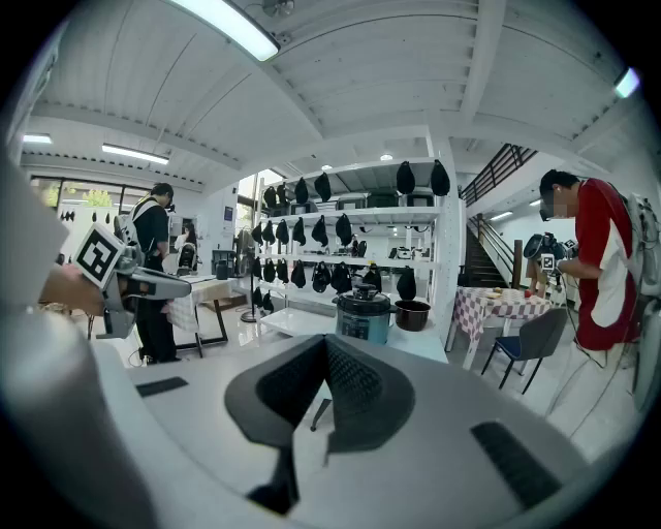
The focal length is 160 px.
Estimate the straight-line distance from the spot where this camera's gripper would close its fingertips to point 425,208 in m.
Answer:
1.269

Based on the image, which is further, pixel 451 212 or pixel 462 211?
pixel 462 211

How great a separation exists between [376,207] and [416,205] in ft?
1.178

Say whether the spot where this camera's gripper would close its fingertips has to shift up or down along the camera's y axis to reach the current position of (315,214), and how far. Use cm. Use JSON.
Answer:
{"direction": "up", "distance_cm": 48.4}

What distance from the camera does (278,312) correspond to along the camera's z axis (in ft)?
6.949

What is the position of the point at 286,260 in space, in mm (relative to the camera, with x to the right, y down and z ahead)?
(-448, 8, 1600)

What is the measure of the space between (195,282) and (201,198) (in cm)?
371.1

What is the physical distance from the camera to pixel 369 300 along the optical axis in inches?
25.71

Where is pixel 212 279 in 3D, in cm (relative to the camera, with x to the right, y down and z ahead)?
(-126.3, 21.0, 144.6)

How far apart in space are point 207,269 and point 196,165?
2.651m

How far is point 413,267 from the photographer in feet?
3.555

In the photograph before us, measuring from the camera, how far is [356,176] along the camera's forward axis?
4.754ft

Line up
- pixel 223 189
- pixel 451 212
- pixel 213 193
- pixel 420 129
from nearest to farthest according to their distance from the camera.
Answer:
pixel 451 212
pixel 420 129
pixel 213 193
pixel 223 189

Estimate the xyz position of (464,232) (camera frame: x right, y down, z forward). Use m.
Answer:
(2.947, -0.592, 2.751)

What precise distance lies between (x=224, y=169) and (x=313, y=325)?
374.3 centimetres

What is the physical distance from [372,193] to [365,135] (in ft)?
3.417

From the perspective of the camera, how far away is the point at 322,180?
1.321m

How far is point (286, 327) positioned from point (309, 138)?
2.615 metres

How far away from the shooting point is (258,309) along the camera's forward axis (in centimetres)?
181.3

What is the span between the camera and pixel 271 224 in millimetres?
1677

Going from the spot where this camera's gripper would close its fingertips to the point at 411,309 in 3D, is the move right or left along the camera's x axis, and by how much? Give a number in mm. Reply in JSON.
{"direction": "right", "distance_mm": 550}

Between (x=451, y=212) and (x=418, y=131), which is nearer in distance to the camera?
(x=451, y=212)

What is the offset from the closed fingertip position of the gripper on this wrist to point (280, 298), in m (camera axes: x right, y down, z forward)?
(-0.776, 0.557, 2.292)

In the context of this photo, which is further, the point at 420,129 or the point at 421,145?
the point at 421,145

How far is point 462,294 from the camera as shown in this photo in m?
1.247

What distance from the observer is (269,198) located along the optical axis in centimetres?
163.4

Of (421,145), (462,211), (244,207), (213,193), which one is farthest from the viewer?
(244,207)
